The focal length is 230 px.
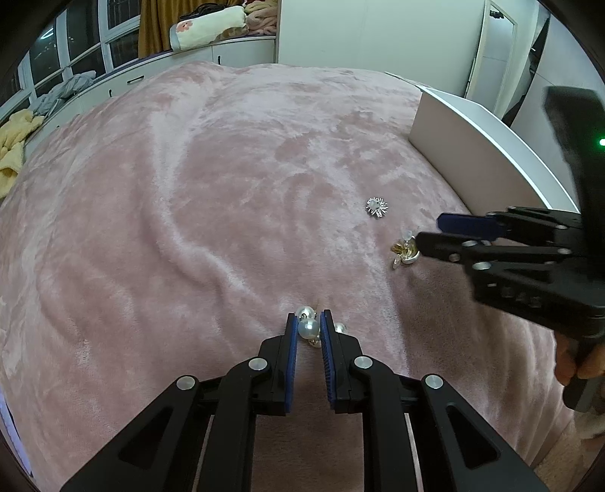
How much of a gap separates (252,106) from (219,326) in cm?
29.2

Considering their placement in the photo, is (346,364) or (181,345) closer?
(346,364)

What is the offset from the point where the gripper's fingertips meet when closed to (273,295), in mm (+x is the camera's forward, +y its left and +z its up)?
(9, 18, 13)

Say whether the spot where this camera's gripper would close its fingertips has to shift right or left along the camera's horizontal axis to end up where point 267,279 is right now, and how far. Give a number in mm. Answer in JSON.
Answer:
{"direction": "left", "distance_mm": 23}

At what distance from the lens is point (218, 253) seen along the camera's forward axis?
0.477ft

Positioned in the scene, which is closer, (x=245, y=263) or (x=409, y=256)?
(x=245, y=263)

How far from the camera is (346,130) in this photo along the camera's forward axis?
10.79 inches

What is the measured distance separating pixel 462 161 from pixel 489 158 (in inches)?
1.85

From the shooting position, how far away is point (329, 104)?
1.039ft

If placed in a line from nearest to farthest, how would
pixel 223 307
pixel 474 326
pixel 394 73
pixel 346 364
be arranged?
pixel 346 364
pixel 223 307
pixel 474 326
pixel 394 73

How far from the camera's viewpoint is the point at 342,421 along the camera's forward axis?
0.359 ft

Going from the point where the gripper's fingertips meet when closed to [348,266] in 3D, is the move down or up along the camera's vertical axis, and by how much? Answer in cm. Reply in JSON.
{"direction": "up", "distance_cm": 3.1}

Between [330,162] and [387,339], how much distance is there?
17.7 cm

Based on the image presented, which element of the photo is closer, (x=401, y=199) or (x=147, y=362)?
(x=147, y=362)

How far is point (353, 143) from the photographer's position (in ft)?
0.842

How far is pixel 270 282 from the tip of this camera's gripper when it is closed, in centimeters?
3.2

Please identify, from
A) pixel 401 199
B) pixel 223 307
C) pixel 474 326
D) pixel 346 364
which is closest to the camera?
pixel 346 364

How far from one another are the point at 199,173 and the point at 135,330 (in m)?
0.142

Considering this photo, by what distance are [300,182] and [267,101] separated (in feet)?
0.638

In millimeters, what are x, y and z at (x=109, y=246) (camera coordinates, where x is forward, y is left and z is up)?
(127, 144, 11)

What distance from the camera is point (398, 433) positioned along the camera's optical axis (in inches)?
1.72

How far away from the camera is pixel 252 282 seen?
5.54 inches

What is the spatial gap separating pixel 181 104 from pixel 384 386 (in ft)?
1.271

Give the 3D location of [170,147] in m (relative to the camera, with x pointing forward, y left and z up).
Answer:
(0.199, 0.145, 0.122)

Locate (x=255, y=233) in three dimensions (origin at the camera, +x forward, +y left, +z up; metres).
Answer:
(0.158, 0.034, 0.019)

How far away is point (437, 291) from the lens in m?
0.169

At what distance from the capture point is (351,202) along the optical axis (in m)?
0.202
